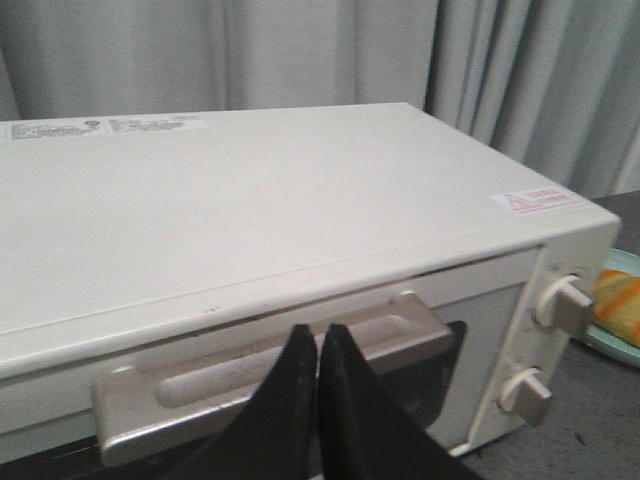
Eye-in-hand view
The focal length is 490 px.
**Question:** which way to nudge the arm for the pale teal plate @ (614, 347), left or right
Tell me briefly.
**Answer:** Confirmed: right.

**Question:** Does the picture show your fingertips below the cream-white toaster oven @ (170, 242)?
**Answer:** Yes.

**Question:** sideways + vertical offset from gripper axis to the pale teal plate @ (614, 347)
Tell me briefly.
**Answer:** It's 27.4 centimetres right and 19.8 centimetres down.

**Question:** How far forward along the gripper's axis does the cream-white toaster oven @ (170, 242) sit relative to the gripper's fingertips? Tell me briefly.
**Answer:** Around 9.0 centimetres to go.

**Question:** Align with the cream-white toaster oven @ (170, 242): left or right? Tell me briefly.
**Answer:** It's left for the cream-white toaster oven @ (170, 242).

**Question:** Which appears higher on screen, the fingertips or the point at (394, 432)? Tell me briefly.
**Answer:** The fingertips are higher in the picture.

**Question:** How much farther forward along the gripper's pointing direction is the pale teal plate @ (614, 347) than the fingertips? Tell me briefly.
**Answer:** Roughly 28.6 centimetres ahead of the tips.

